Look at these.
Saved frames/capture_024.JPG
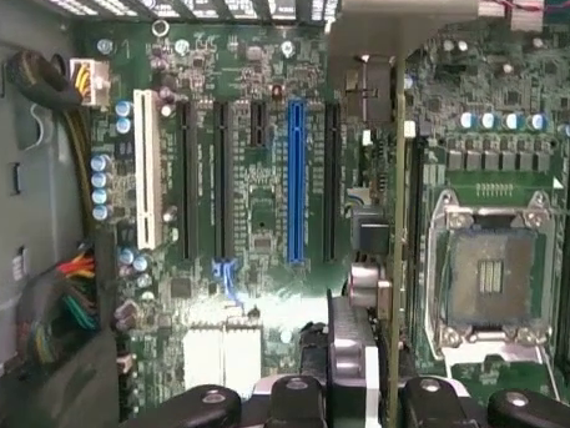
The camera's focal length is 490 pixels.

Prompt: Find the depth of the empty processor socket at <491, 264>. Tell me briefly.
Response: About 28.2 centimetres.

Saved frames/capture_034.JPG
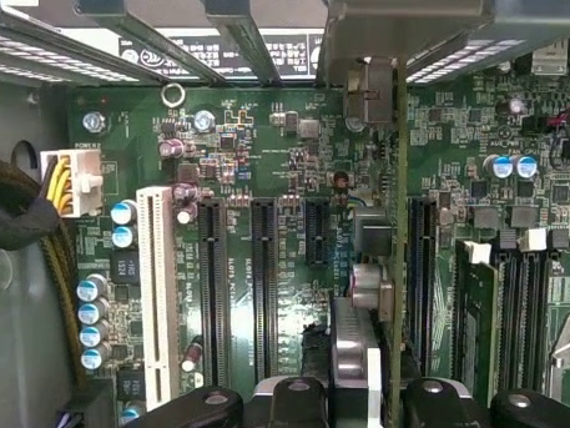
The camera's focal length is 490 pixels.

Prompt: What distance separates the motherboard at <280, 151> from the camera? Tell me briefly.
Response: Roughly 19.0 centimetres.

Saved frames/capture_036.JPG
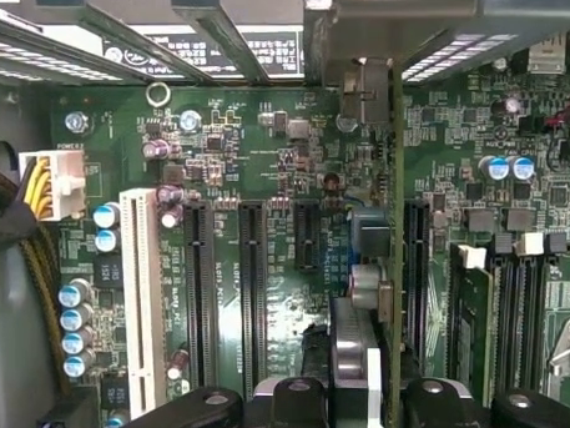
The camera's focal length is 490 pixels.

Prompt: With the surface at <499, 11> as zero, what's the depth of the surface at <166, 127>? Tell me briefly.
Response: Around 11.2 centimetres deeper.

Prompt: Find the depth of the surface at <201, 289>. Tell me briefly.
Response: The camera is 19.2 centimetres from the surface at <201, 289>.

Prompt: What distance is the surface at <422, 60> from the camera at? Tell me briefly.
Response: About 11.8 centimetres from the camera.

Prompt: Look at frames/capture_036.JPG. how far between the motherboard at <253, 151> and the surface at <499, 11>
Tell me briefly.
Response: About 12.1 centimetres apart.

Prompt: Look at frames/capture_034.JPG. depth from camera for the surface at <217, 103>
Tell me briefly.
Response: 18.9 centimetres.

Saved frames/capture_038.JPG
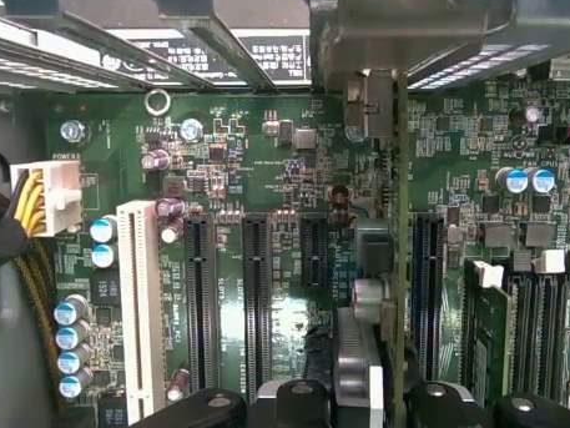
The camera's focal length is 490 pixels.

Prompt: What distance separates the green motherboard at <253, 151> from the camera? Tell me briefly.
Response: It's about 17.5 centimetres away.

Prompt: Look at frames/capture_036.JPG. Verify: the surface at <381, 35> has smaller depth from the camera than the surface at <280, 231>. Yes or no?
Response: Yes

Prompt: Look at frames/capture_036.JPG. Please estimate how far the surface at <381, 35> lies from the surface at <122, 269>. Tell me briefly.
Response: 13.2 centimetres or so.

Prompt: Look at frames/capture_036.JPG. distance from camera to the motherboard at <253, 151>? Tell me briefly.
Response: It's 18.5 centimetres away.

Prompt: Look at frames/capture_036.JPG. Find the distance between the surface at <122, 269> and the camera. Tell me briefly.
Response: Looks like 18.2 centimetres.

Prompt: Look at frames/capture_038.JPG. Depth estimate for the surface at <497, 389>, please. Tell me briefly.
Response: About 15.9 centimetres from the camera.

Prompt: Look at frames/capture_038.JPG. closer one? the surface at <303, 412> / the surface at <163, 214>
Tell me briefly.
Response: The surface at <303, 412> is the nearer one.

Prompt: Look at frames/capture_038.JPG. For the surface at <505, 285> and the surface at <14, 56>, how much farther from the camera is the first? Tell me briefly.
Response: Looks like 6.7 centimetres.

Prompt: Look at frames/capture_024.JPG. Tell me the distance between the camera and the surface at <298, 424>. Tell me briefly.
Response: It's about 9.0 centimetres away.

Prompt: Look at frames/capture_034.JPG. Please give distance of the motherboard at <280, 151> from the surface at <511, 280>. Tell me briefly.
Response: That's roughly 10.4 centimetres.

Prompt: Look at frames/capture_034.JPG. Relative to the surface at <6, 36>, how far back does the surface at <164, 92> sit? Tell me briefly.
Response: Roughly 9.1 centimetres.

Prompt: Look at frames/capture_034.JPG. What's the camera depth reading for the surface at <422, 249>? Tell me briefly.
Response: Approximately 18.4 centimetres.

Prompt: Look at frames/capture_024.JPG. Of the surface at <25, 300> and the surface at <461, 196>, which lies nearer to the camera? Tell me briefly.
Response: The surface at <25, 300> sits closer.

